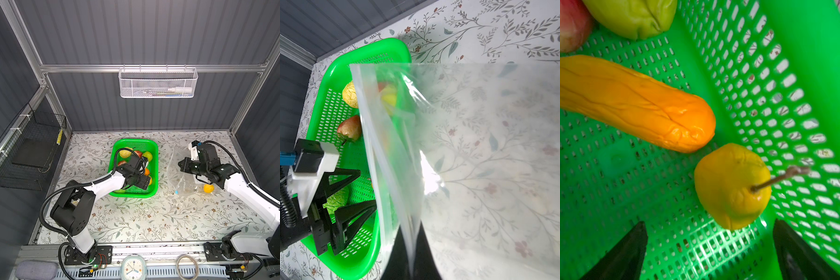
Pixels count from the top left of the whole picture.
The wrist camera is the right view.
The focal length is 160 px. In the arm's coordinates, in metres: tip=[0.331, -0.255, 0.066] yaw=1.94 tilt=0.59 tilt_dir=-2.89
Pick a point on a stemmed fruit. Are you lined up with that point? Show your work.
Stemmed fruit: pixel (730, 186)
Going straight down, the gripper lands at: (704, 207)
Error right in the picture ≈ 0.013 m
Error up in the picture ≈ 0.025 m
Picture right, in the arm's axes = (cos(yaw), sin(yaw)) = (cos(1.94), sin(1.94)) = (-0.361, 0.933)
Picture up, in the arm's axes = (-sin(yaw), cos(yaw)) = (-0.933, -0.361)
Move = error right × picture right + error up × picture up = 0.013 × (-0.361, 0.933) + 0.025 × (-0.933, -0.361) = (-0.028, 0.003) m
Goal = tip + move = (0.331, -0.255) + (-0.028, 0.003) = (0.303, -0.252) m
Length of the move = √((-0.028)² + 0.003²) = 0.028 m
Lined up (within 0.02 m)? 0.028 ≥ 0.02, so no
